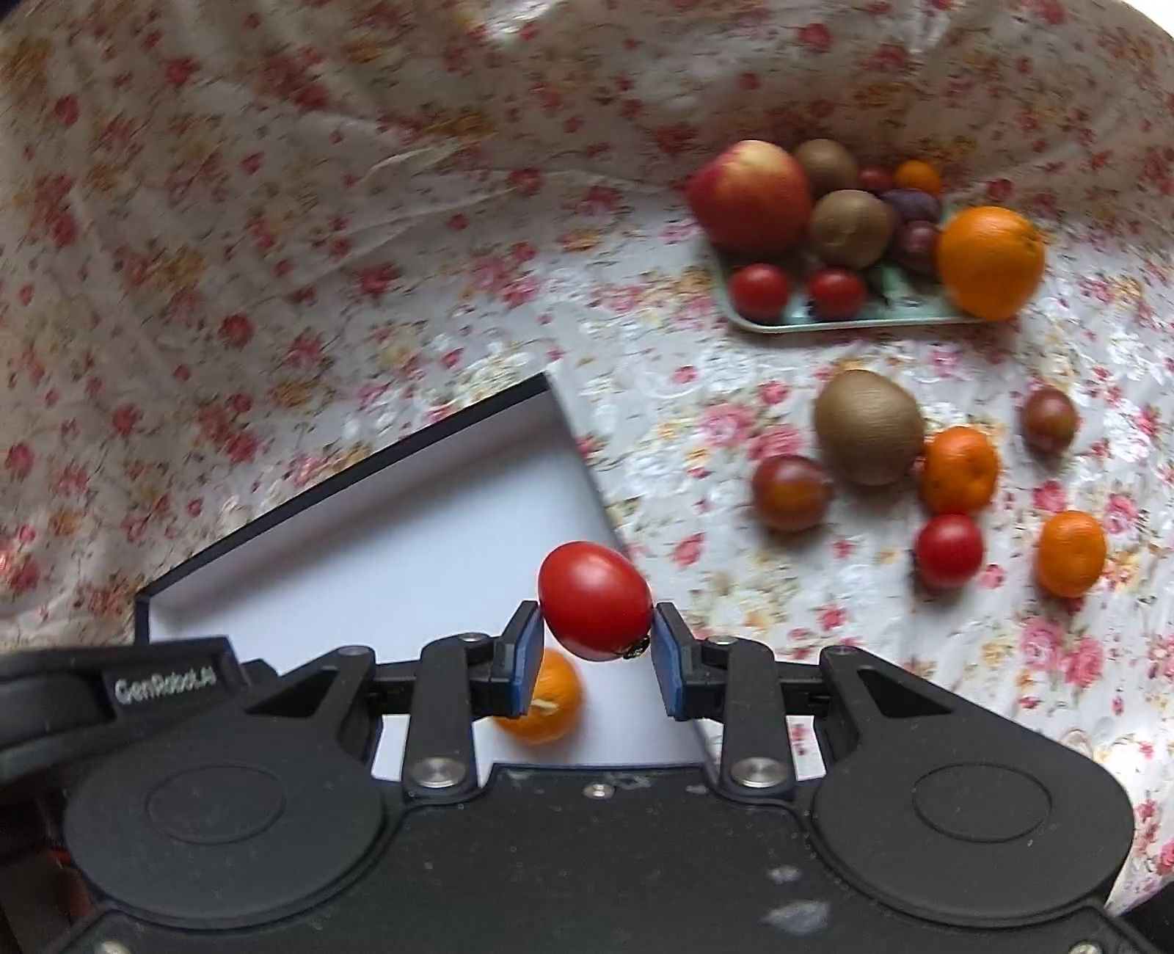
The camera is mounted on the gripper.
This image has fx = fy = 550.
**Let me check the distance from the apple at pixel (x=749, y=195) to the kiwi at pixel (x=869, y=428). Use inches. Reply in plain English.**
Just about 5.7 inches.

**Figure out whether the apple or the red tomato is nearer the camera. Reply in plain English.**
The red tomato is nearer the lens.

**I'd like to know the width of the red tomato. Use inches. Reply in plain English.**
About 1.1 inches across.

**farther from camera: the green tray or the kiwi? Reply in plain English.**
Farther: the green tray

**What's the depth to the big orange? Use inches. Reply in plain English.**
The depth is 8.4 inches.

